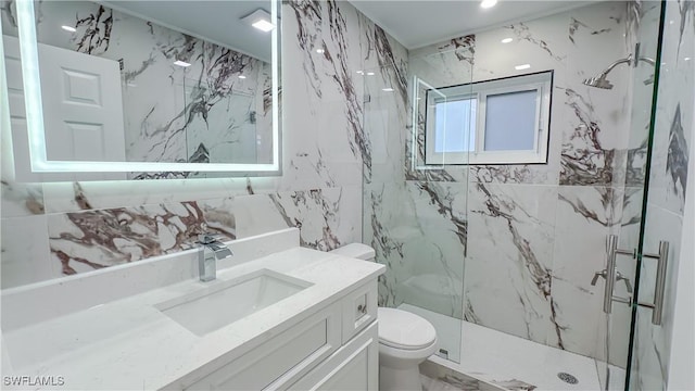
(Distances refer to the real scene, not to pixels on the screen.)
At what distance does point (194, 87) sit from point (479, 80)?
6.55 feet

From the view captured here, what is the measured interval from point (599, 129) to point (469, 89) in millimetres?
828

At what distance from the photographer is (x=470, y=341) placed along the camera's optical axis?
208 cm

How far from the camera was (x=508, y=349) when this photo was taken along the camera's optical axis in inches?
78.8

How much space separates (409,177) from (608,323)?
1.45m

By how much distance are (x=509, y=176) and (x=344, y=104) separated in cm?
130

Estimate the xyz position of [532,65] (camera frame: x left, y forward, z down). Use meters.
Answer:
(-1.29, 2.03, -0.90)

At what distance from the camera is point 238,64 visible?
128cm

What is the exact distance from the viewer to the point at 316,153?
1654 mm

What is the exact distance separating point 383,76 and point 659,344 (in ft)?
6.54

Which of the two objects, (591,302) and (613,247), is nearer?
(613,247)

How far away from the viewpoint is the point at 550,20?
1.95 m

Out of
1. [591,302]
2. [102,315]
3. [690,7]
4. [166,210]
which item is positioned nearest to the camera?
[690,7]

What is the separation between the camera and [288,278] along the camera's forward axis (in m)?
1.14

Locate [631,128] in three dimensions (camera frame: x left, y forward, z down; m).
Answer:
(-1.36, 1.40, -0.32)

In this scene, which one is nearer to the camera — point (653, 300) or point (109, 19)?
point (653, 300)

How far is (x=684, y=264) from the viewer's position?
56 cm

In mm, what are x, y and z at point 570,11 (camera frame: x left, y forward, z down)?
(-1435, 1880, -1183)

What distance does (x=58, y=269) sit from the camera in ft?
2.69

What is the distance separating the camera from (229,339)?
0.71 meters

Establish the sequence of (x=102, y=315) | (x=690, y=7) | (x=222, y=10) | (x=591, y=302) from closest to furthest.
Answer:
(x=690, y=7) < (x=102, y=315) < (x=222, y=10) < (x=591, y=302)

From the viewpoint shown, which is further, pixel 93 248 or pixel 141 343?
pixel 93 248

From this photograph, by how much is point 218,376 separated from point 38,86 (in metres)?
0.90
